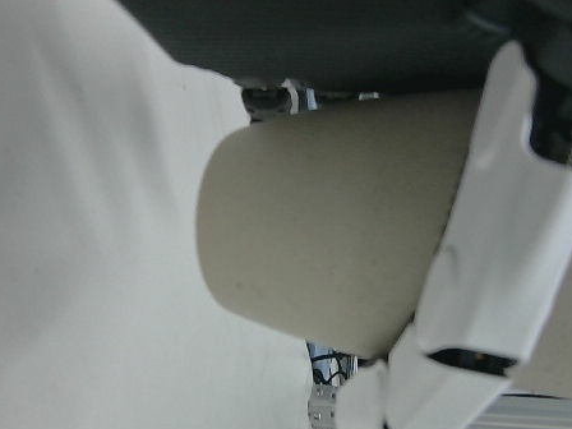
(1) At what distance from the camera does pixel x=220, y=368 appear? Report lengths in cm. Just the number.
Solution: 40.5
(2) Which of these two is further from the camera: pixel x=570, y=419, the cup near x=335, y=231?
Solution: pixel x=570, y=419
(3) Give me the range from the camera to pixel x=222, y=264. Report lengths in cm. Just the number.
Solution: 13.0
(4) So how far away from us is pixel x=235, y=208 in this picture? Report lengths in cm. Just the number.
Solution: 12.7
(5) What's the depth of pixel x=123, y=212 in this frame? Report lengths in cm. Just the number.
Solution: 29.1
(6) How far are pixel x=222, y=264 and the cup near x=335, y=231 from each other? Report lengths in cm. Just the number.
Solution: 3.0
